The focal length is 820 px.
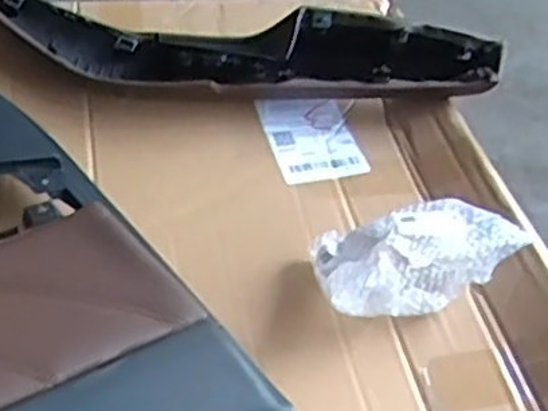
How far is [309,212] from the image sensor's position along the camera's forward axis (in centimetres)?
89.9

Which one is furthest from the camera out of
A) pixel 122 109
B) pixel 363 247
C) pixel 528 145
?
pixel 528 145

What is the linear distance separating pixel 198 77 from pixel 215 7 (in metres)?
0.184

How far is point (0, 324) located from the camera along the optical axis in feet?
2.239

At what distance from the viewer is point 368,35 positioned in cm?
93.4

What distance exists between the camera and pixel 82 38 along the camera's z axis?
3.150 feet

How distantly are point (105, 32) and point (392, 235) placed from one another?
443 mm

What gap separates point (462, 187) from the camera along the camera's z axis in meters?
0.886

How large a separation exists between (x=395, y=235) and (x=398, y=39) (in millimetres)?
280

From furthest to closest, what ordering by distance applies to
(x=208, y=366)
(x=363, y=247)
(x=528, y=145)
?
1. (x=528, y=145)
2. (x=363, y=247)
3. (x=208, y=366)

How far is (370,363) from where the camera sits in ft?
2.499

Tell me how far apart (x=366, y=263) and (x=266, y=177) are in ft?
0.638

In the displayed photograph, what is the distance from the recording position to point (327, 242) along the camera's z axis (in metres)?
0.802

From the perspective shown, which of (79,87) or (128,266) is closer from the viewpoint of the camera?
(128,266)

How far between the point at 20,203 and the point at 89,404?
263 mm

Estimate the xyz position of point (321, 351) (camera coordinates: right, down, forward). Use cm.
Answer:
(4.1, 13.1, 76.6)

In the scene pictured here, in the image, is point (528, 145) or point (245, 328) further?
point (528, 145)

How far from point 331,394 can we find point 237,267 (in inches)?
6.13

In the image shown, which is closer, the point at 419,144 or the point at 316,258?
the point at 316,258

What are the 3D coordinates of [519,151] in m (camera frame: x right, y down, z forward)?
(0.303, -0.070, 1.062)

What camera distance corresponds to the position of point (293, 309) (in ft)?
2.585

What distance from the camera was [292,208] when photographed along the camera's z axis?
2.937 feet

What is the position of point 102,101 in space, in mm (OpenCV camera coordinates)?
(-195, -118, 912)
